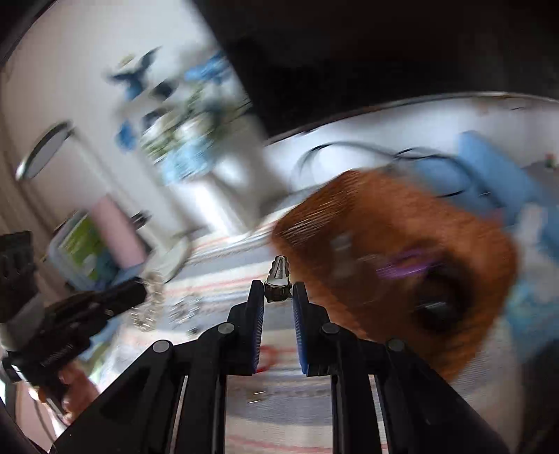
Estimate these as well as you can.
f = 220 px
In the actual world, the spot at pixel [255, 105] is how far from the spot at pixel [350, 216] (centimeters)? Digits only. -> 22.2
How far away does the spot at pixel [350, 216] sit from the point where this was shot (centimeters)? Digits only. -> 33.2
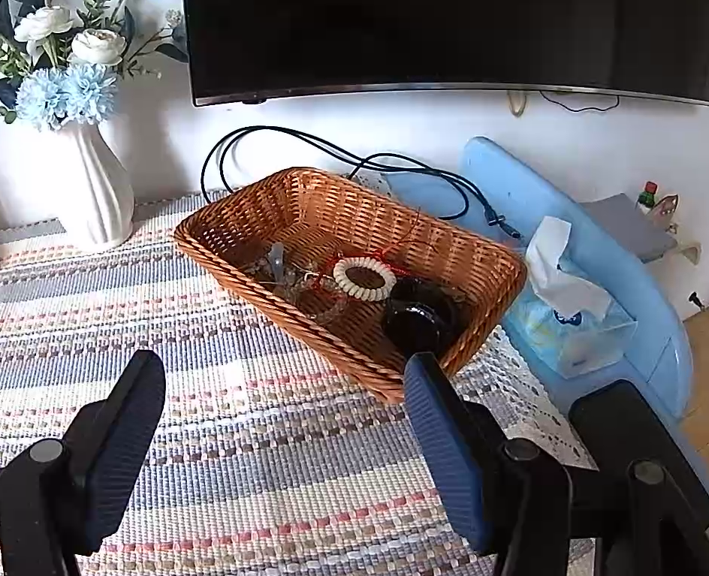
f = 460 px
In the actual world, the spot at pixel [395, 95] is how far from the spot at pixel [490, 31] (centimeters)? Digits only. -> 17.4
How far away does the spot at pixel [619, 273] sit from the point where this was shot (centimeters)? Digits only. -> 40.0
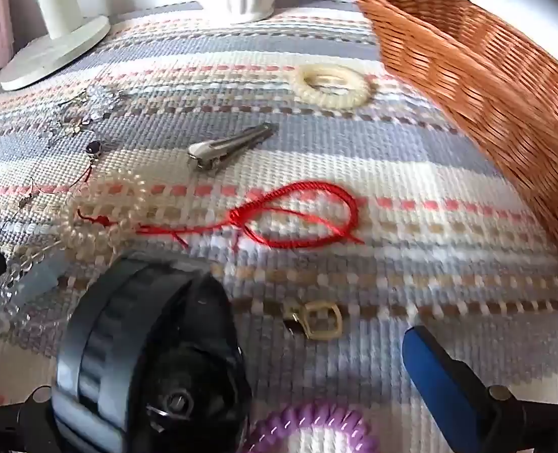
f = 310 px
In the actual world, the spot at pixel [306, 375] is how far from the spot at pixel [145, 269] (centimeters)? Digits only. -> 6.9
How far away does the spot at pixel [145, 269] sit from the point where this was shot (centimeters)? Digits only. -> 7.7
